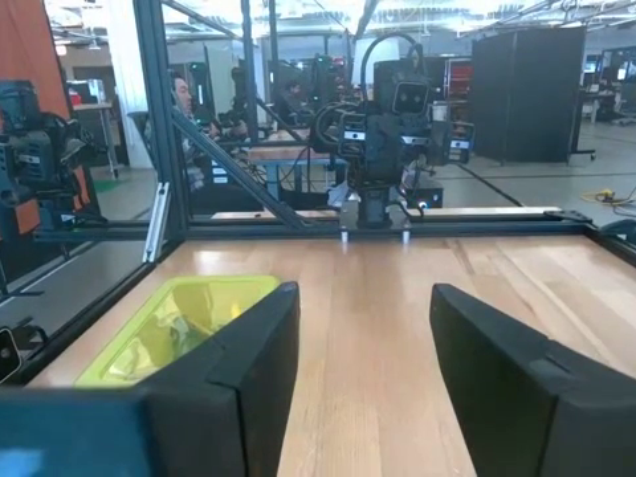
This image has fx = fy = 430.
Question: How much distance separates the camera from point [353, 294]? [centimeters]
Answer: 56

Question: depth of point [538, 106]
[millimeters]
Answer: 4611

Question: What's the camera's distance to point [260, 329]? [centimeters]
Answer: 8

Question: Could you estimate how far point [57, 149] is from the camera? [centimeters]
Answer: 64

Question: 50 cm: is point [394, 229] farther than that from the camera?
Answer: yes

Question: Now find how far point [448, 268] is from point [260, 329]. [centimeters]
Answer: 59

